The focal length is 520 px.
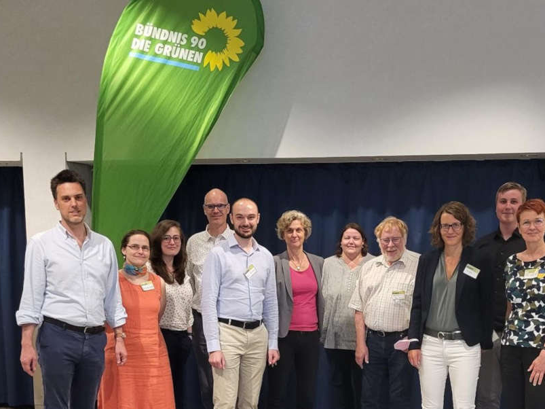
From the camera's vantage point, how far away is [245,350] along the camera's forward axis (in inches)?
113

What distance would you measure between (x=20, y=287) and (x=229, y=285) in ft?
8.52

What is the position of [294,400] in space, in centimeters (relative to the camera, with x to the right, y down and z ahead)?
(17, 151, 401)

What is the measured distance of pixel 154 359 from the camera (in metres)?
3.01

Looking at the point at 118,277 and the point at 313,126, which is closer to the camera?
the point at 118,277

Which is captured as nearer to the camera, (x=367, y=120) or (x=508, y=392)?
(x=508, y=392)

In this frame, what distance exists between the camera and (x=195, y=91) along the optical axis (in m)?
3.45

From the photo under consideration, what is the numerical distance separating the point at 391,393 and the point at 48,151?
120 inches

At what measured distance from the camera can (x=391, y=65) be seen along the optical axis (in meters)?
3.44

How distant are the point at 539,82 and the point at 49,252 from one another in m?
2.97

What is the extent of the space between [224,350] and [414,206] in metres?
1.81

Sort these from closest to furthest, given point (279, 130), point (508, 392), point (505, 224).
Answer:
point (508, 392), point (505, 224), point (279, 130)

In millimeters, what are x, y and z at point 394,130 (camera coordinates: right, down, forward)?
(817, -497, 3454)

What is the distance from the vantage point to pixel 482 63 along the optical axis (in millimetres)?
3295

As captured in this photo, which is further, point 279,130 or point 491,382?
point 279,130

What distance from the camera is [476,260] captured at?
2.63m

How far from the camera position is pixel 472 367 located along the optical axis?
2.59 metres

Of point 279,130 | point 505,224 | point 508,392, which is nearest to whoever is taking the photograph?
point 508,392

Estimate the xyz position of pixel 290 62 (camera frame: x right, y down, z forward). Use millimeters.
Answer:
(123, -991, 3614)

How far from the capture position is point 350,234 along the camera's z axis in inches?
132

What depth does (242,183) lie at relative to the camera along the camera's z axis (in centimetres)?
424

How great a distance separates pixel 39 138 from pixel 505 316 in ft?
11.6

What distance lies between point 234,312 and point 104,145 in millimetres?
1315
